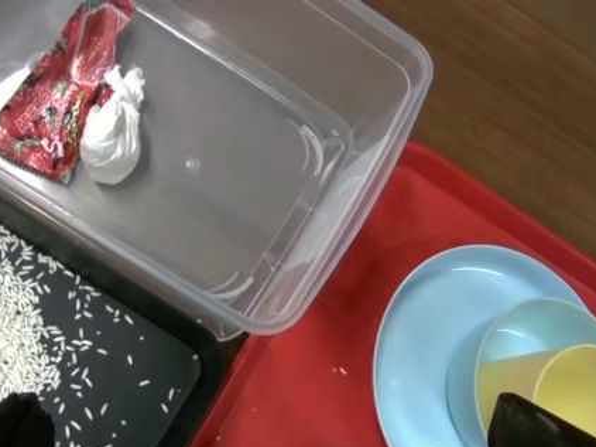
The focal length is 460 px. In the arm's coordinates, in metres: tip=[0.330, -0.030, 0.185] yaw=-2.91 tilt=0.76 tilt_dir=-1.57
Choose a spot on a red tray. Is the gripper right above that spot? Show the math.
Red tray: pixel (288, 439)
Where the gripper would land: (201, 398)
Error right in the picture ≈ 0.056 m
Error up in the picture ≈ -0.024 m
Picture right, in the arm's axes = (cos(yaw), sin(yaw)) = (cos(-2.91), sin(-2.91)) = (-0.973, -0.230)
Picture up, in the arm's axes = (-sin(yaw), cos(yaw)) = (0.230, -0.973)
Move = error right · picture right + error up · picture up = 0.056 · (-0.973, -0.230) + (-0.024) · (0.230, -0.973) = (-0.060, 0.010) m
Goal = tip + move = (0.330, -0.030) + (-0.060, 0.010) = (0.270, -0.020) m
Distance to move = √((-0.060)² + 0.010²) = 0.061 m
Lined up (within 0.02 m)? 0.061 ≥ 0.02, so no
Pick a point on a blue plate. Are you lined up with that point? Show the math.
Blue plate: pixel (476, 280)
Where the gripper would land: (201, 398)
Error right in the picture ≈ 0.195 m
Error up in the picture ≈ 0.082 m
Picture right, in the arm's axes = (cos(yaw), sin(yaw)) = (cos(-2.91), sin(-2.91)) = (-0.973, -0.230)
Picture up, in the arm's axes = (-sin(yaw), cos(yaw)) = (0.230, -0.973)
Move = error right · picture right + error up · picture up = 0.195 · (-0.973, -0.230) + 0.082 · (0.230, -0.973) = (-0.171, -0.125) m
Goal = tip + move = (0.330, -0.030) + (-0.171, -0.125) = (0.159, -0.155) m
Distance to move = √((-0.171)² + (-0.125)²) = 0.212 m
Lined up (within 0.02 m)? 0.212 ≥ 0.02, so no
